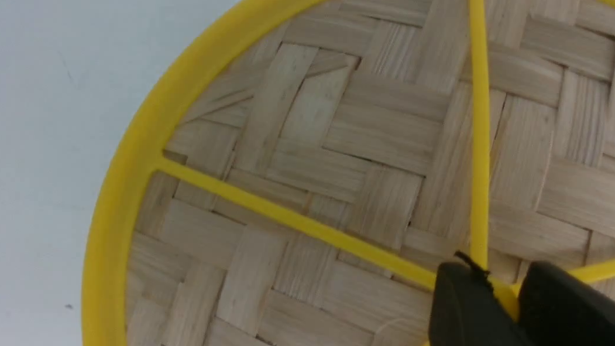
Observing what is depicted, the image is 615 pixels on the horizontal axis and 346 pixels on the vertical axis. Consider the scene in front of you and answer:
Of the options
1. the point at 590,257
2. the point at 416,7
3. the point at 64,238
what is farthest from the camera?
the point at 64,238

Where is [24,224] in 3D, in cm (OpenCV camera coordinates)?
(-15.0, 2.7, 27.7)

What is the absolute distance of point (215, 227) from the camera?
0.149 metres

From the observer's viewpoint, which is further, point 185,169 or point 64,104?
point 64,104

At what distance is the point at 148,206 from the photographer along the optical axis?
15.7 cm

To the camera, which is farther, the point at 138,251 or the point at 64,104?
the point at 64,104

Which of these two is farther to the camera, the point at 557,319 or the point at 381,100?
the point at 381,100

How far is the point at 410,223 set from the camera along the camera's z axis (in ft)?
0.446

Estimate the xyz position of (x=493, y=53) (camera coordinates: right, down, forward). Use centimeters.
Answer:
(5.0, -3.2, 14.6)

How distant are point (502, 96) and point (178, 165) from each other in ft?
0.305

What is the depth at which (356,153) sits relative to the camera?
0.467 feet

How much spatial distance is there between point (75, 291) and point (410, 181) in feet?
0.690

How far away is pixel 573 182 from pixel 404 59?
2.13 inches

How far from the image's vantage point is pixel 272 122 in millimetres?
151

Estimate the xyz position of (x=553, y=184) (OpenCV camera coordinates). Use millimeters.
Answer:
(62, 3, 136)

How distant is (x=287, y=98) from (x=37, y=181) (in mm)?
189

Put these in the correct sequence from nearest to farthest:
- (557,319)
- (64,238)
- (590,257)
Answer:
(557,319)
(590,257)
(64,238)

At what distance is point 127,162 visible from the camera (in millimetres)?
157

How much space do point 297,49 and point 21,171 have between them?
0.196 meters

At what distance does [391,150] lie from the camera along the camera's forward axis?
14.0 centimetres

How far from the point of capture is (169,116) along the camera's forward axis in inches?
6.30

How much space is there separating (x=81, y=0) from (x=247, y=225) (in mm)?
210

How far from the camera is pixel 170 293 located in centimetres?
15.0
